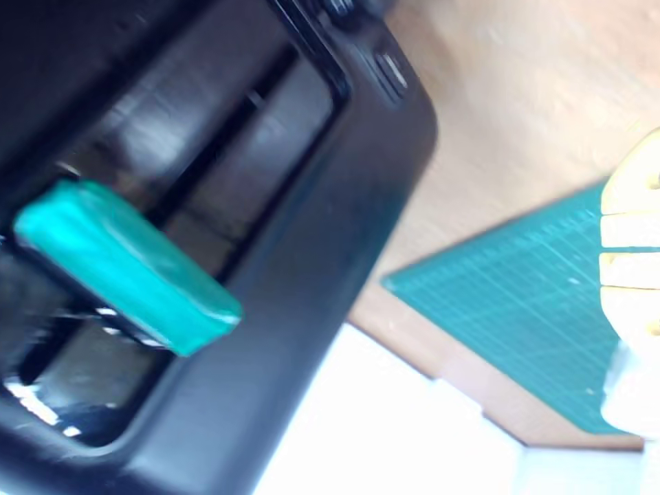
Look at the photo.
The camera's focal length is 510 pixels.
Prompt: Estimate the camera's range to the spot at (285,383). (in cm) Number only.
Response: 21.7

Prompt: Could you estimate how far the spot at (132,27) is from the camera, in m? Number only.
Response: 0.171

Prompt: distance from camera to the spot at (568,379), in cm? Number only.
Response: 54.0

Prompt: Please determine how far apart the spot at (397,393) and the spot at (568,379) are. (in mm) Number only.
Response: 211

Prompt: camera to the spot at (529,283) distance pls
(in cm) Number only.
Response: 44.0

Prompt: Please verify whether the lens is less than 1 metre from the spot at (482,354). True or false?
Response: true

